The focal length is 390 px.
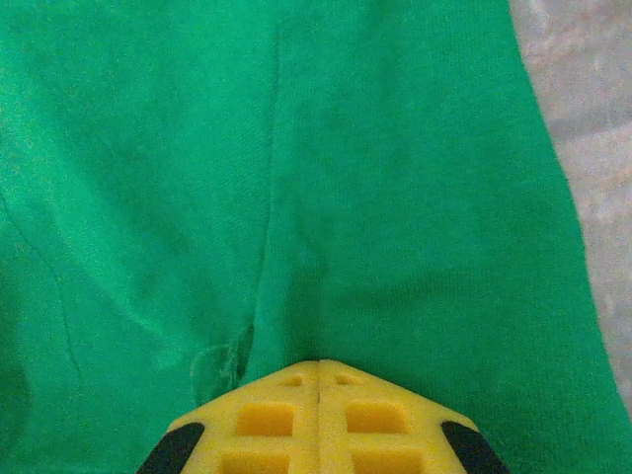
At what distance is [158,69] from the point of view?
0.112 metres

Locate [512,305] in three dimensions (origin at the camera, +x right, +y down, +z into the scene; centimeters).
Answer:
(4.0, 1.5, 8.0)

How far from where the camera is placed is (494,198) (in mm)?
81

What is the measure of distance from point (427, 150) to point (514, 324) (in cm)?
4.1

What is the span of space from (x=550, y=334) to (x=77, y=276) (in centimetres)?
13.2

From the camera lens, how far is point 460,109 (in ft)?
0.272

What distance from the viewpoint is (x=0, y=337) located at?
0.130 m

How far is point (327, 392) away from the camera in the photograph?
73mm

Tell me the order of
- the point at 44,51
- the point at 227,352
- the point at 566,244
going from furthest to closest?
the point at 44,51 → the point at 227,352 → the point at 566,244

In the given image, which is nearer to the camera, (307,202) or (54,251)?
(307,202)

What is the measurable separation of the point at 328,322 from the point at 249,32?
7.6cm

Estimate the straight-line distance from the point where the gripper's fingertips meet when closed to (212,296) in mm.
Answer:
36

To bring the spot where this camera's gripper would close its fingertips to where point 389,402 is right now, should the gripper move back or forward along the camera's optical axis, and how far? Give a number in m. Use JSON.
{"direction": "back", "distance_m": 0.023}

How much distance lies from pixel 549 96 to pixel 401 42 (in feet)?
0.109

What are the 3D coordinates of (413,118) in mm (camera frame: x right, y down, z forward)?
(21, -26, 86)

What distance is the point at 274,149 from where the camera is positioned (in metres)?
0.097

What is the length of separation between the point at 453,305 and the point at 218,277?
60mm

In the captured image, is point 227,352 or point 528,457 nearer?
point 528,457

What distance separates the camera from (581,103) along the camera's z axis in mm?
76

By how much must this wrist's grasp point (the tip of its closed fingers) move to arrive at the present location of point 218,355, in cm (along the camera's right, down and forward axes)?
(-2.7, -0.3, 1.0)

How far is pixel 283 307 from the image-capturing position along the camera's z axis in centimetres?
9.4

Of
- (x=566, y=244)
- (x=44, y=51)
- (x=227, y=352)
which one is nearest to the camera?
(x=566, y=244)

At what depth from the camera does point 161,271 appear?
0.109m

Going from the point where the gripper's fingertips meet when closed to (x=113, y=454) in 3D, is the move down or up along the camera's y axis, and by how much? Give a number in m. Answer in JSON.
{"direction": "down", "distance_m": 0.033}

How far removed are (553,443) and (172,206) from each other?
108mm

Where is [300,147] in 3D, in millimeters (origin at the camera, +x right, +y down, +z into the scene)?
(-5, -21, 94)

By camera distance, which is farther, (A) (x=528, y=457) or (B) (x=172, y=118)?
(B) (x=172, y=118)
